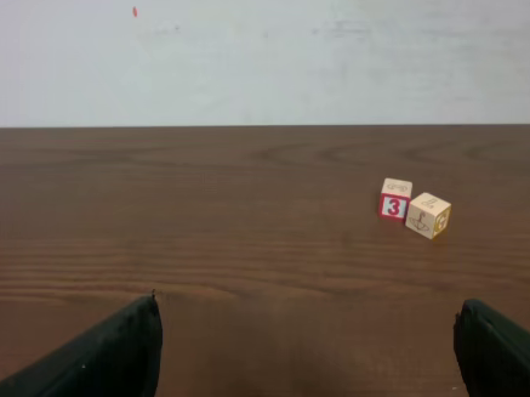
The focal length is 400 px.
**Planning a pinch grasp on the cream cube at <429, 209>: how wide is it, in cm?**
Around 3.9 centimeters across.

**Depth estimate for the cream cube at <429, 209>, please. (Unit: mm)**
374 millimeters or so.

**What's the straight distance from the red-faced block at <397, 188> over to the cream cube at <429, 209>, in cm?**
Approximately 4.3 centimeters.

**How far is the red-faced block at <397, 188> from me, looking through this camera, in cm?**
The red-faced block at <397, 188> sits about 40.4 centimeters away.

